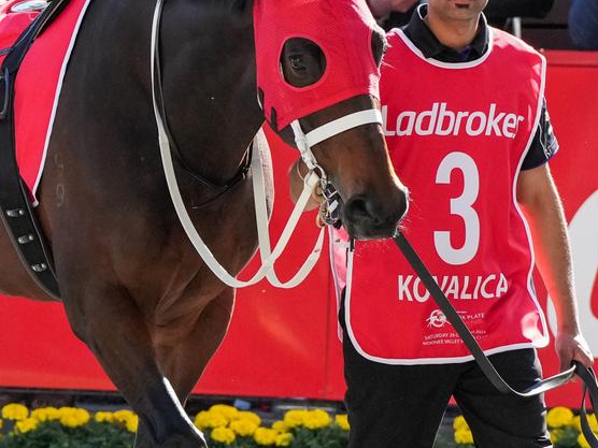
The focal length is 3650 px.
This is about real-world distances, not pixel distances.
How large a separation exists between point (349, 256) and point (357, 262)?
0.07 m

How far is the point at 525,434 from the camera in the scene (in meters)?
9.29

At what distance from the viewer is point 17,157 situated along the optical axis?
10.1m

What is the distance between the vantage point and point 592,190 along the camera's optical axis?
14.7 m

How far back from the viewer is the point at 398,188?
327 inches

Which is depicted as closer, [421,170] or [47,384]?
[421,170]

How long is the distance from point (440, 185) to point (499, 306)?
37 cm

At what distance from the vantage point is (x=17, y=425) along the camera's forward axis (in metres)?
15.1

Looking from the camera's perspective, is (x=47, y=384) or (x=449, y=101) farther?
(x=47, y=384)

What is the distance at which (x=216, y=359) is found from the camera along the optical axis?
50.0 feet

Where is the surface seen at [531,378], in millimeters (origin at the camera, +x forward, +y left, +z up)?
(9322, -594, -395)

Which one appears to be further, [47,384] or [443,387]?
[47,384]

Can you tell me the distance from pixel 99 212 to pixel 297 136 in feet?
4.29

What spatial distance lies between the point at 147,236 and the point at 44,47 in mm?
886

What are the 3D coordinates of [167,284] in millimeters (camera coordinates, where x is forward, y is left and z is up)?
(9807, 354, -162)

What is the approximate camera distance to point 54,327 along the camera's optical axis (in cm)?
1534

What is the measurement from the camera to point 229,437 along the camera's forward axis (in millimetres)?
14874

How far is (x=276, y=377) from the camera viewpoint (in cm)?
1514

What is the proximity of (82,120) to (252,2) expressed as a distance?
0.90 m

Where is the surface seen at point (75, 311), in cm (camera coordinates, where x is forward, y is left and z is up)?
(987, 60, -24)

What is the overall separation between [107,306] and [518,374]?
3.74 ft
